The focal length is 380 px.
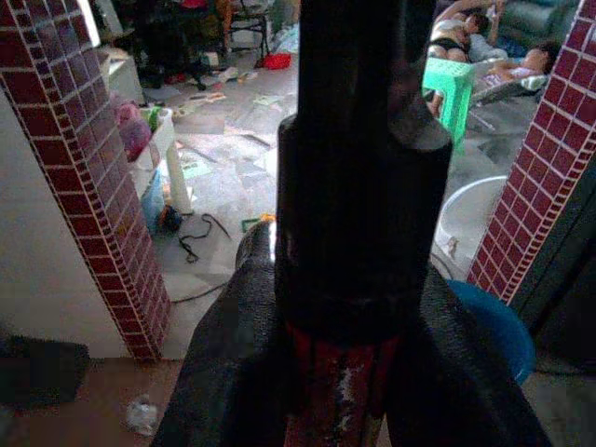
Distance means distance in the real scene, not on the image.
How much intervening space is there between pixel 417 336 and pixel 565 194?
33.18 inches

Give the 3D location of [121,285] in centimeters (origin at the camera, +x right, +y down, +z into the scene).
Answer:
(-36.5, 12.6, 77.6)

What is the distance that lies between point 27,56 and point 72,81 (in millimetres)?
76

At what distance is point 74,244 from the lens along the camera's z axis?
2.321 feet

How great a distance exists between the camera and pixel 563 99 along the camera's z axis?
0.718 metres

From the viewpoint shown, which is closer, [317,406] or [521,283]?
[317,406]

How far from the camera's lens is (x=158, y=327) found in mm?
947

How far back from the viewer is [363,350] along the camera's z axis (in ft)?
0.196

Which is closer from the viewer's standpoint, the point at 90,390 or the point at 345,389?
the point at 345,389

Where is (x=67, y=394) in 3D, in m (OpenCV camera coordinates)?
(-0.539, 0.395, 0.880)

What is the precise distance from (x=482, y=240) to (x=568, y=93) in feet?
1.380

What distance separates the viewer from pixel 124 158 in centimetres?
77.5

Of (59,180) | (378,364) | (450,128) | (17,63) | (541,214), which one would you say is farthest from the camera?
(450,128)

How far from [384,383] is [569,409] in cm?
110.9

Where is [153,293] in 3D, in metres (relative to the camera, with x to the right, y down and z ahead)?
(-0.355, 0.169, 0.919)

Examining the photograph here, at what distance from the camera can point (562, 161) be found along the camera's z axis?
0.728 m

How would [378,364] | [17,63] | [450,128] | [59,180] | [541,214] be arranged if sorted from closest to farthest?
[378,364] → [17,63] → [59,180] → [541,214] → [450,128]

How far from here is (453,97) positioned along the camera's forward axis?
1483 millimetres

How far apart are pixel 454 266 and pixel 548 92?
61.1cm

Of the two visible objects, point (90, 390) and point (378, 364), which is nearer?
point (378, 364)

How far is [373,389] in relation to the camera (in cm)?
6.3

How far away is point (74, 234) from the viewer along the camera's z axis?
0.692 metres

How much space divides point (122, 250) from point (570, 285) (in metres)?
0.975
